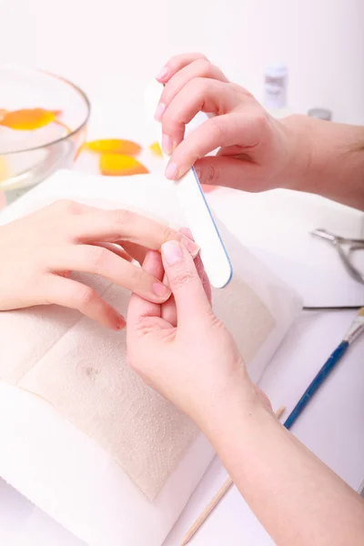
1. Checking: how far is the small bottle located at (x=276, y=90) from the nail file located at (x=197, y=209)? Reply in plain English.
Just about 452 mm.
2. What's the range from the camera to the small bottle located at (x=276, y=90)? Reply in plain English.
It's roughly 1084 mm from the lens.
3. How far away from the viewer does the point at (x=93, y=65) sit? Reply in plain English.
Looks like 1239 mm.
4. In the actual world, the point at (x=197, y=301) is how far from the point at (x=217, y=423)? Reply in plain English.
85 mm or so.
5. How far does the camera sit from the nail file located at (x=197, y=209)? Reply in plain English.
Maybe 676 mm.
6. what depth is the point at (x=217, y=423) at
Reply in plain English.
It's roughly 612 mm from the lens.
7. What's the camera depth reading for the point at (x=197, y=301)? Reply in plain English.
641 mm.
